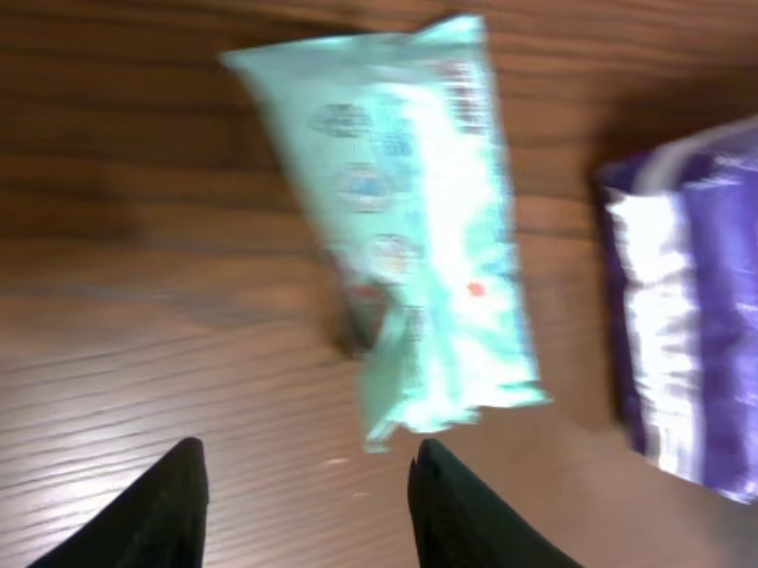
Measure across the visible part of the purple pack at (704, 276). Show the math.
Physical size ≈ 13.3 cm
Endpoints: (704, 133), (704, 483)
Size in the image = 483 - 133 = 350 px
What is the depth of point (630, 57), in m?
0.206
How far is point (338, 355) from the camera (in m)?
0.171
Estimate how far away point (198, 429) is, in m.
0.155
